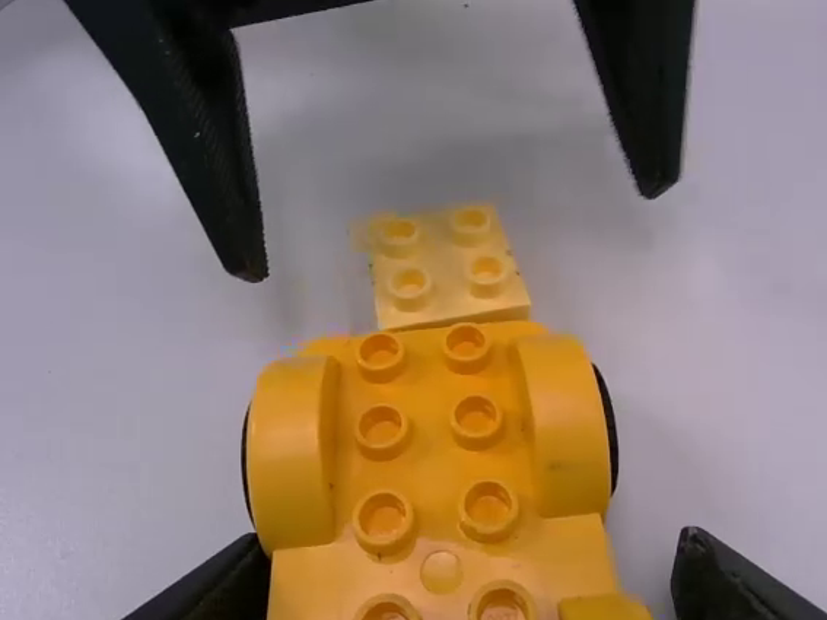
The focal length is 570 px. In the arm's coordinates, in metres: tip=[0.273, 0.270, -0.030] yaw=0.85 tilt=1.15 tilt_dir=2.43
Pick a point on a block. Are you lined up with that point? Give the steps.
Block: at (442, 266)
Where the gripper would land if lowered straight down: (472, 562)
Gap right in the image: about -0.007 m
Gap up in the image: about 0.061 m
Image right, in the arm's axes = (cos(yaw), sin(yaw)) = (cos(0.85), sin(0.85)) = (0.660, 0.751)
Image up, in the arm's axes = (-sin(yaw), cos(yaw)) = (-0.751, 0.660)
Move = gap right * image right + gap up * image up = -0.007 * (0.660, 0.751) + 0.061 * (-0.751, 0.660) = (-0.050, 0.035) m
New position = tip + move = (0.273, 0.270) + (-0.050, 0.035) = (0.223, 0.305) m
Length of the move = sqrt((-0.050)^2 + 0.035^2) = 0.061 m
Lined up (within 0.02 m)? 0.061 >= 0.02, so no
